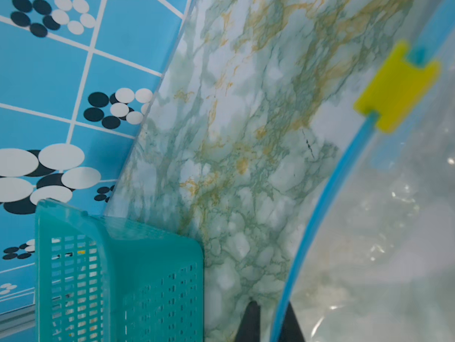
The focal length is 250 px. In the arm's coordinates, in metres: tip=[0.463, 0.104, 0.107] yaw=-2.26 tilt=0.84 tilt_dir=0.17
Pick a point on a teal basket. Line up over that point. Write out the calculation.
Teal basket: at (120, 273)
Going straight down, the gripper lands at: (353, 260)
Gap right in the image ~ -0.127 m
Gap up in the image ~ -0.011 m
Image right, in the arm's axes = (cos(yaw), sin(yaw)) = (cos(-2.26), sin(-2.26)) = (-0.636, -0.772)
Image up, in the arm's axes = (-sin(yaw), cos(yaw)) = (0.772, -0.636)
Move = gap right * image right + gap up * image up = -0.127 * (-0.636, -0.772) + (-0.011) * (0.772, -0.636) = (0.072, 0.105) m
Target = tip + move = (0.463, 0.104) + (0.072, 0.105) = (0.535, 0.209) m
Distance to move = sqrt(0.072**2 + 0.105**2) = 0.127 m
Already lined up (within 0.02 m)? 0.127 >= 0.02, so no
